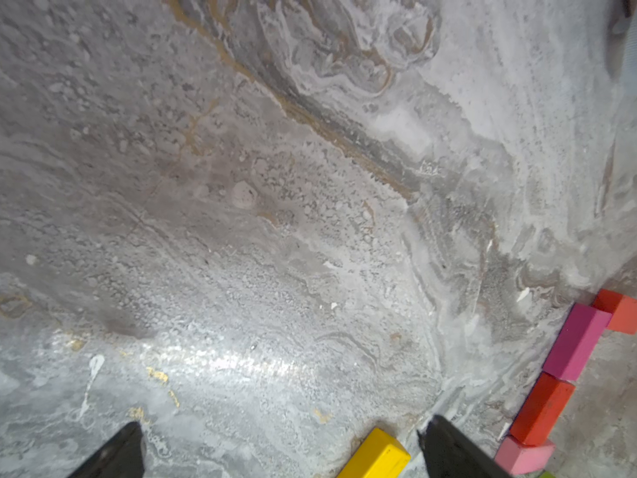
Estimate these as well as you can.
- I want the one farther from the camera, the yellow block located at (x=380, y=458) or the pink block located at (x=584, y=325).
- the pink block
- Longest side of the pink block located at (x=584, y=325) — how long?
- approximately 60mm
